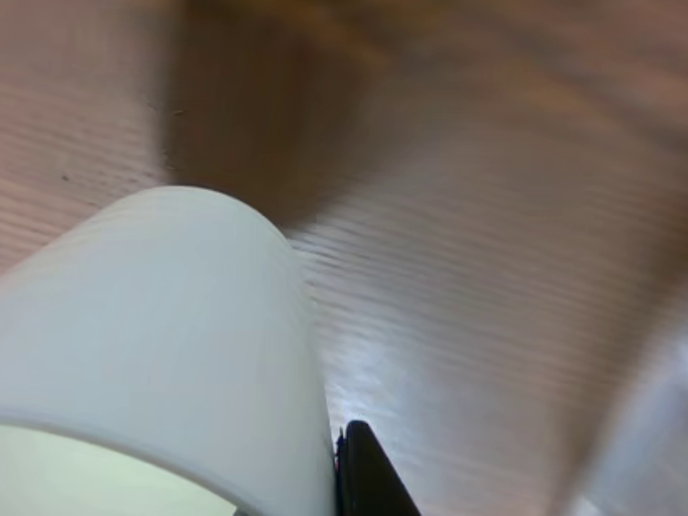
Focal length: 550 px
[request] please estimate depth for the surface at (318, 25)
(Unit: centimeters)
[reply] Around 15.3 cm.
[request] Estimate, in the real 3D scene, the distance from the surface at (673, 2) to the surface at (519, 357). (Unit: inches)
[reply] The distance is about 4.7 in.
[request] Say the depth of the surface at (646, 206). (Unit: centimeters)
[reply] It's roughly 17.6 cm from the lens.
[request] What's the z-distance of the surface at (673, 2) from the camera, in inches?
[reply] The depth is 6.0 in.
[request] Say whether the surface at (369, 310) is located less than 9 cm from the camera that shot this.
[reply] No
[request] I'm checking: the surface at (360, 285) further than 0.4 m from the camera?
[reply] No
